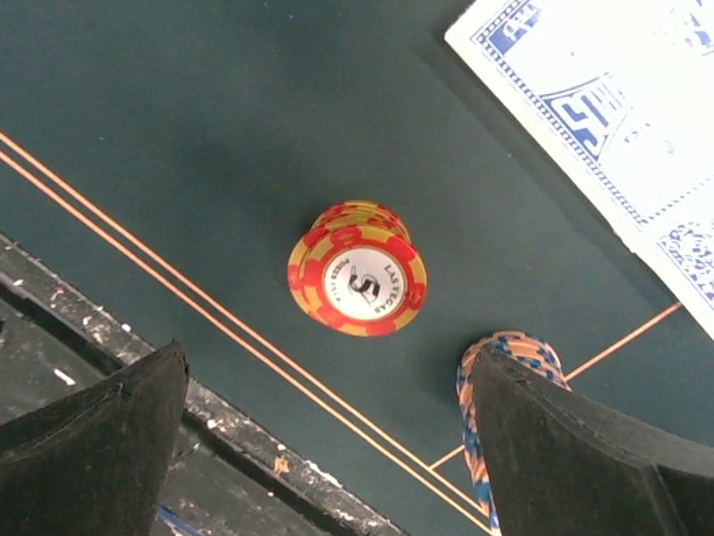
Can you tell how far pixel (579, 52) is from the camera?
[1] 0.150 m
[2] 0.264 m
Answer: 1
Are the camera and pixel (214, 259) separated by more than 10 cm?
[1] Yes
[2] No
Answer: 1
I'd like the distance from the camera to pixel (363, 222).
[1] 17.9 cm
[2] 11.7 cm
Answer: 1
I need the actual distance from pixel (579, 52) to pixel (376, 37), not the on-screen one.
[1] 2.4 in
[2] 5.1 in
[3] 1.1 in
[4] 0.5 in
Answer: 1
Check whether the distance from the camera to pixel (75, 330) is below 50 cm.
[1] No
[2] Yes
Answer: 2
